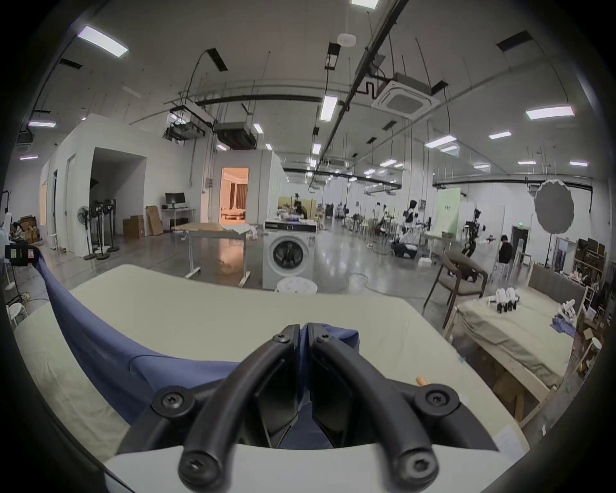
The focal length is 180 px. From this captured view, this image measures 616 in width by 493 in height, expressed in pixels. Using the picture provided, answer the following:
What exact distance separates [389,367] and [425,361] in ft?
0.52

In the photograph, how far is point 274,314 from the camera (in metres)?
0.76

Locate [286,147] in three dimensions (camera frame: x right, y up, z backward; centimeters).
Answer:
(-109.0, 489.8, -806.3)

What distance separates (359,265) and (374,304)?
2.73 metres

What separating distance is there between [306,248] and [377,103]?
3230 millimetres

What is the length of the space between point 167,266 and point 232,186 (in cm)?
520.4

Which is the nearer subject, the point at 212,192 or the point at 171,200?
the point at 171,200

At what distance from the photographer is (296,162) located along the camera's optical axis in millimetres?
8284

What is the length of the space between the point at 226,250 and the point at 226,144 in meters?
4.39

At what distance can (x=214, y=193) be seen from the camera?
638.5 cm

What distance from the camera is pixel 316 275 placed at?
9.381 ft

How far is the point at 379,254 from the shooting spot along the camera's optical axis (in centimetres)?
464.3

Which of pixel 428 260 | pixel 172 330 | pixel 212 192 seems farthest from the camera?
pixel 212 192

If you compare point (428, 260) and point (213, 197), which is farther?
point (213, 197)

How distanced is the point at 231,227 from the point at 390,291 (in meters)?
2.30

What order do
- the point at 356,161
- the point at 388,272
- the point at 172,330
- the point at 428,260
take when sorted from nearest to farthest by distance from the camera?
the point at 172,330 < the point at 388,272 < the point at 428,260 < the point at 356,161

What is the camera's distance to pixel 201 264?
8.938ft

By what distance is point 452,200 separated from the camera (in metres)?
3.94

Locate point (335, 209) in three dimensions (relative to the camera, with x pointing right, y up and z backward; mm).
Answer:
(1241, 1752, -8250)

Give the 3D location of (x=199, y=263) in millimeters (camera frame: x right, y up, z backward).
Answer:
(-1868, -281, -2781)

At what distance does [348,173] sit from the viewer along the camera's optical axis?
8.20 meters

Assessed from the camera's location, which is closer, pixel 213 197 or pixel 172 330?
pixel 172 330

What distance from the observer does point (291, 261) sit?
223.1 centimetres
